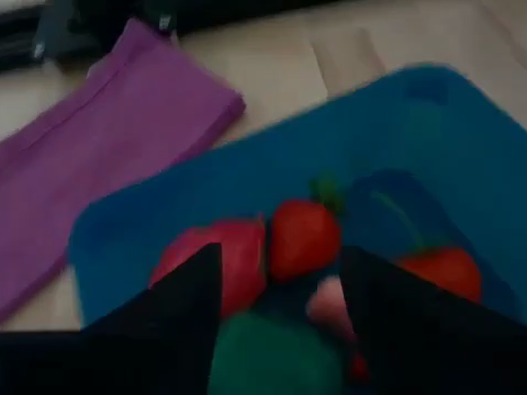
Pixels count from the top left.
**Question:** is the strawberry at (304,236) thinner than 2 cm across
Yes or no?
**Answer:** No

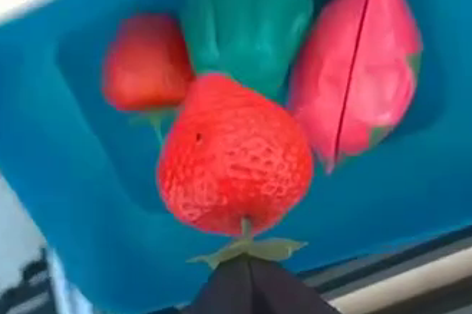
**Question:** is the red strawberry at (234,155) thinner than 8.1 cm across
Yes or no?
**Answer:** Yes

